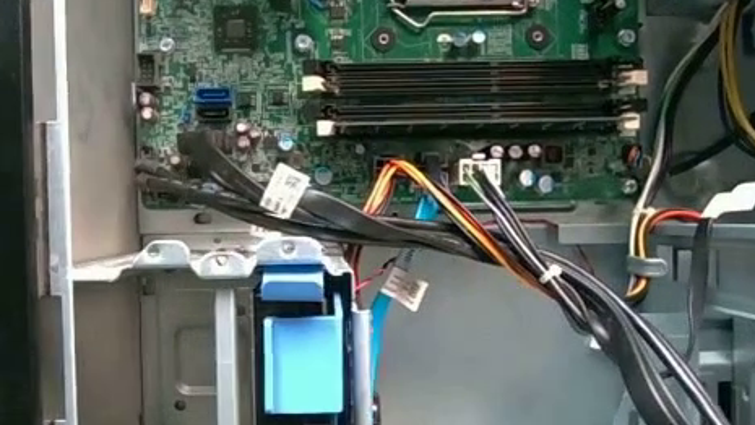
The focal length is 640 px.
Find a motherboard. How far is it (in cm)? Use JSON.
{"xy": [358, 0], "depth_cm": 31.0}
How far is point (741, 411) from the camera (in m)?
0.31
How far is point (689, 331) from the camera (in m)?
0.25
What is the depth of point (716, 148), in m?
0.32
